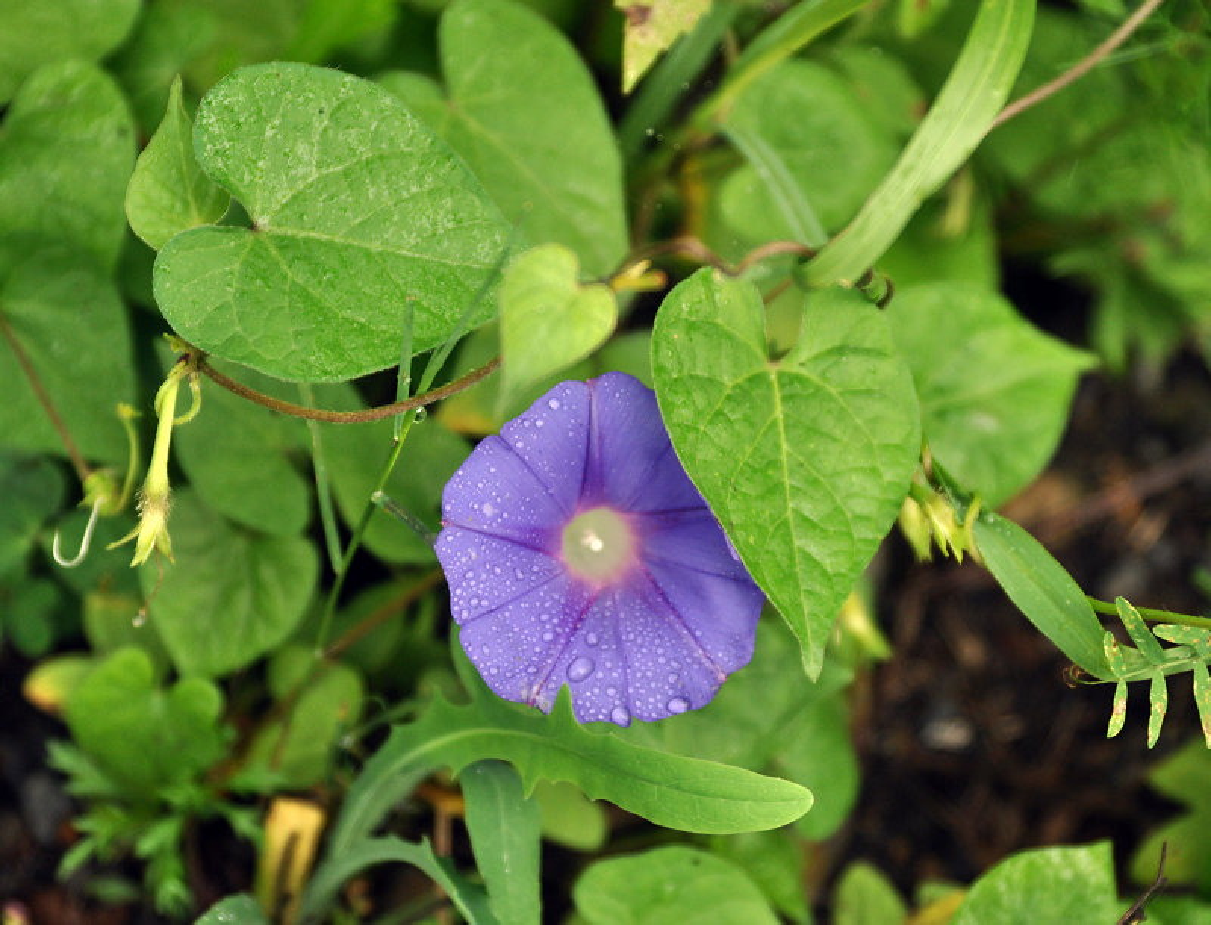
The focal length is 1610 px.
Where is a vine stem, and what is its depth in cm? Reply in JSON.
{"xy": [345, 415], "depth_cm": 28.2}
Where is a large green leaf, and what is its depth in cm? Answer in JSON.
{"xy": [565, 762], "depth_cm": 28.2}
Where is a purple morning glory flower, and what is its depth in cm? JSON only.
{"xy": [592, 560], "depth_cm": 31.1}
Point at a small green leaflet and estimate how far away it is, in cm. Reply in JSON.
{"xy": [789, 436], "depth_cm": 28.0}
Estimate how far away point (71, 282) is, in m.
0.320
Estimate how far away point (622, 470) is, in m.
0.298
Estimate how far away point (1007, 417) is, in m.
0.359
